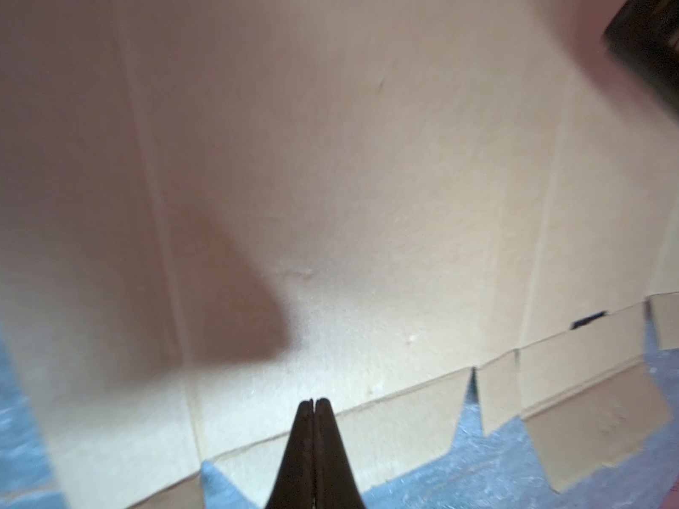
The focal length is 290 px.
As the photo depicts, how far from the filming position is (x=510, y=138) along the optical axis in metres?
0.13

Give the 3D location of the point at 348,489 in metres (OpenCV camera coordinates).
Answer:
(0.002, 0.047, 0.062)

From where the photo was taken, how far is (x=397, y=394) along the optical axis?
148 mm

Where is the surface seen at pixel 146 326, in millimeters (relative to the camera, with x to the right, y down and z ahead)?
(-63, 22, 88)

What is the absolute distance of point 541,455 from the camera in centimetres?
23.8

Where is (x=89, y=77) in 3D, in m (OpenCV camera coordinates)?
(-0.063, -0.042, 0.066)

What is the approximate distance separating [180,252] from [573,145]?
0.18 metres

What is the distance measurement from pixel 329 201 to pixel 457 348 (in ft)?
0.35

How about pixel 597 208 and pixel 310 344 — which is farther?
pixel 597 208

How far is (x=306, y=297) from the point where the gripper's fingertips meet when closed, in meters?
0.04

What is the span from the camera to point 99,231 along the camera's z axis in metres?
0.07

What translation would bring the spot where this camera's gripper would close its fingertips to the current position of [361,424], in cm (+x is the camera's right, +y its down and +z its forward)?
(2.0, 2.8, 4.9)

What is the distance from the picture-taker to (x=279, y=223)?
98 millimetres

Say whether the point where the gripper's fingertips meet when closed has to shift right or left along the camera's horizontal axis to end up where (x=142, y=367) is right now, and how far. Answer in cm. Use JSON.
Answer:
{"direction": "left", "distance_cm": 5.7}

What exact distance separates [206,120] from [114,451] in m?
0.11

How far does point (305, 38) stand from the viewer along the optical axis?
0.09 m

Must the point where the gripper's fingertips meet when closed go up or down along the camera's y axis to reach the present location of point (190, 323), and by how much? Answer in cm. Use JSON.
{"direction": "up", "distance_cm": 2.8}

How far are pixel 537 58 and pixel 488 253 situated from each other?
80 mm

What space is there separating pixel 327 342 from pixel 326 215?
5.1cm

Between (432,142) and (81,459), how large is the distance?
16.4 centimetres

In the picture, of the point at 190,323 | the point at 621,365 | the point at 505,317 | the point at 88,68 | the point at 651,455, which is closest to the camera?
the point at 88,68

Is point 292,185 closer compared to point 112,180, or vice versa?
point 112,180

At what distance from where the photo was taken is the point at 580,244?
0.592ft

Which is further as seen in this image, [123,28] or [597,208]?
[597,208]

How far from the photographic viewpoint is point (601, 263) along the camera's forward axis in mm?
198

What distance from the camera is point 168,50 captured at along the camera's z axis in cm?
7.2

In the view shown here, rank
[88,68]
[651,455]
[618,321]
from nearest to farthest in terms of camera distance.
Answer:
1. [88,68]
2. [618,321]
3. [651,455]
